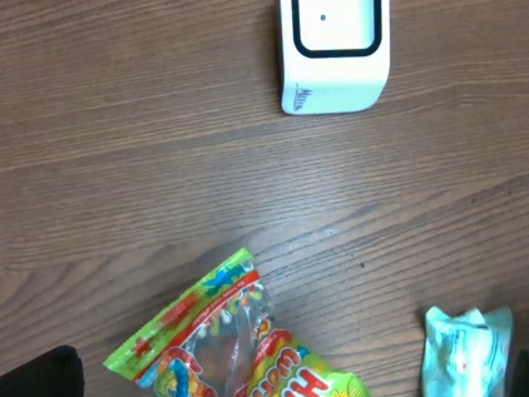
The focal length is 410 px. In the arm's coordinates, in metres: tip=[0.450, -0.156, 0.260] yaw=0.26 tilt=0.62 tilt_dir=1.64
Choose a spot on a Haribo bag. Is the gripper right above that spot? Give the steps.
Haribo bag: pixel (257, 396)
Where the gripper would land: (250, 314)
Error right in the picture: about 0.005 m
Error up in the picture: about -0.058 m
Picture right, in the arm's axes = (cos(yaw), sin(yaw)) = (cos(0.26), sin(0.26)) = (0.966, 0.257)
Picture up, in the arm's axes = (-sin(yaw), cos(yaw)) = (-0.257, 0.966)
Move = error right * picture right + error up * picture up = 0.005 * (0.966, 0.257) + (-0.058) * (-0.257, 0.966) = (0.020, -0.055) m
Target = tip + move = (0.450, -0.156) + (0.020, -0.055) = (0.470, -0.211) m
Length of the move = sqrt(0.020^2 + (-0.055)^2) = 0.059 m
Lined up (within 0.02 m)? 0.059 >= 0.02, so no
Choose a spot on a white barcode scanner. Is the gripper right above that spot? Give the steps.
White barcode scanner: pixel (335, 30)
Where the gripper would land: (250, 314)
Error right in the picture: about 0.059 m
Error up in the picture: about 0.223 m
Picture right, in the arm's axes = (cos(yaw), sin(yaw)) = (cos(0.26), sin(0.26)) = (0.966, 0.257)
Picture up, in the arm's axes = (-sin(yaw), cos(yaw)) = (-0.257, 0.966)
Move = error right * picture right + error up * picture up = 0.059 * (0.966, 0.257) + 0.223 * (-0.257, 0.966) = (0.000, 0.231) m
Target = tip + move = (0.450, -0.156) + (0.000, 0.231) = (0.450, 0.075) m
Length of the move = sqrt(0.000^2 + 0.231^2) = 0.231 m
Lined up (within 0.02 m)? 0.231 >= 0.02, so no
